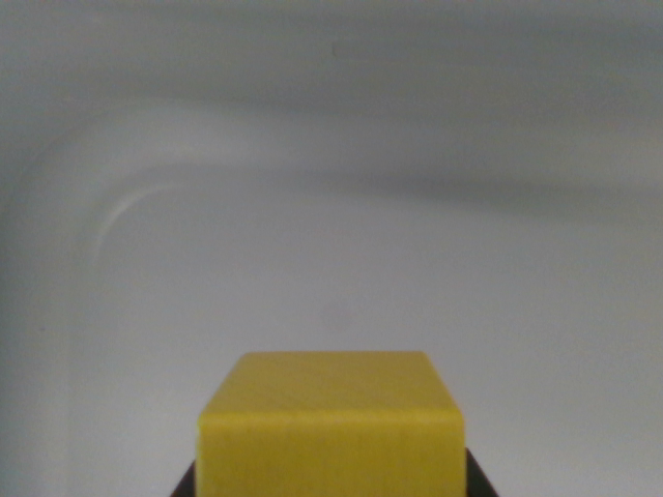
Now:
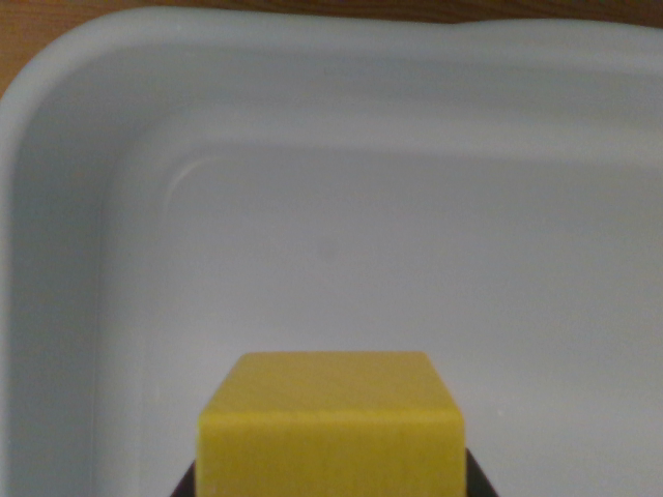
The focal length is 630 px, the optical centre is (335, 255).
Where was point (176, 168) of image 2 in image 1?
[109, 201]
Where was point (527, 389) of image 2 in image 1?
out of view
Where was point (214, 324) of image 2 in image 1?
[168, 431]
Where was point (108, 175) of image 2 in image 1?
[1, 214]
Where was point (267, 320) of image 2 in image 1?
hidden
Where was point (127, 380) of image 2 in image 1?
out of view
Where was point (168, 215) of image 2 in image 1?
[98, 271]
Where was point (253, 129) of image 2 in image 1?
[224, 143]
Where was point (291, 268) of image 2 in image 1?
[282, 348]
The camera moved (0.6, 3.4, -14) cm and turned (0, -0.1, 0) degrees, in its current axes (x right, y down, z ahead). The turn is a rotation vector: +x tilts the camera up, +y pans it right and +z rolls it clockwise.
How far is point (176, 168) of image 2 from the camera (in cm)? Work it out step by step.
Same point in image 1: (109, 201)
Lens distortion: small
Corrected for the turn = (109, 201) rotated by (0, 0.1, 0) degrees = (110, 201)
Parallax in x = 110 - 176 = -66 px
Pixels from centre = 110 - 335 = -225 px
Depth = (focal length * move right - pixels from centre * move ahead) / parallax = (630 * 0.6 - (-225) * (-14)) / (-66) = (378 - 3150) / (-66) = -2772 / (-66) = 42.0 cm
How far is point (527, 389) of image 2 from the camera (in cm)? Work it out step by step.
Same point in image 1: out of view, so can't triangulate
Estimated depth ~ 44.0 cm
